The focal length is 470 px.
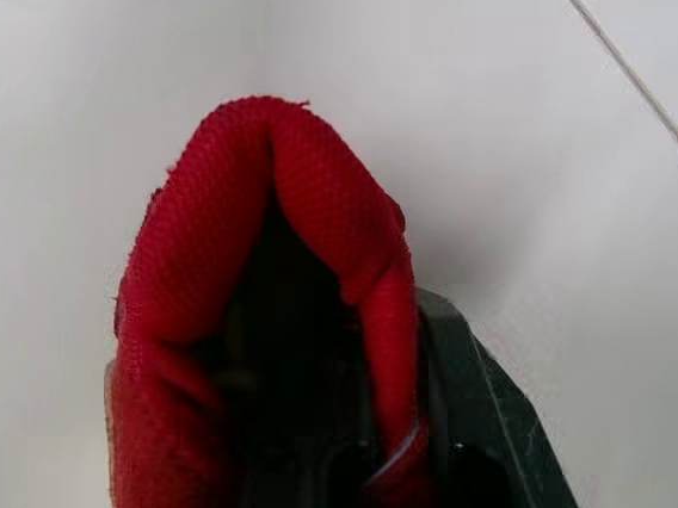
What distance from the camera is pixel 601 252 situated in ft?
0.409

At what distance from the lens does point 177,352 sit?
6.1 centimetres

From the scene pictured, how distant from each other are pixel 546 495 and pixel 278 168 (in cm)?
5.1

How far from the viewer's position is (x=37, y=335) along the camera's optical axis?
93 mm

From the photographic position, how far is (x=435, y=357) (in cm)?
6.5

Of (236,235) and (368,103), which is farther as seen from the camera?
(368,103)

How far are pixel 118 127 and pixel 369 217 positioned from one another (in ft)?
0.222

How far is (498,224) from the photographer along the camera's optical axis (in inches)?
4.68

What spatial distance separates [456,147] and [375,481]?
0.084 metres

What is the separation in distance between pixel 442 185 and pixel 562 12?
2.42 inches

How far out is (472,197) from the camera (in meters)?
0.118

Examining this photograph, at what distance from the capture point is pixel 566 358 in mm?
120

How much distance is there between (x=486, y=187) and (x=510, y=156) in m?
0.011

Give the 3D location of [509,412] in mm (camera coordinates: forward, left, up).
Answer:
(60, -22, -21)

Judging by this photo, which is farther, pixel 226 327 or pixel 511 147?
pixel 511 147

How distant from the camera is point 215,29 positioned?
10.7 centimetres

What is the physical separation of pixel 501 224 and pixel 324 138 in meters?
0.072

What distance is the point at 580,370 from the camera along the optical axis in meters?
0.120

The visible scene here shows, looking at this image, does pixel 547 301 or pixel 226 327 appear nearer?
pixel 226 327

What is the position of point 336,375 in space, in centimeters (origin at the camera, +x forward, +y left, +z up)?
(6.5, 0.0, -1.7)

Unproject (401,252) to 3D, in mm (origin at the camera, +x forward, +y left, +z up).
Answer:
(67, -9, 0)
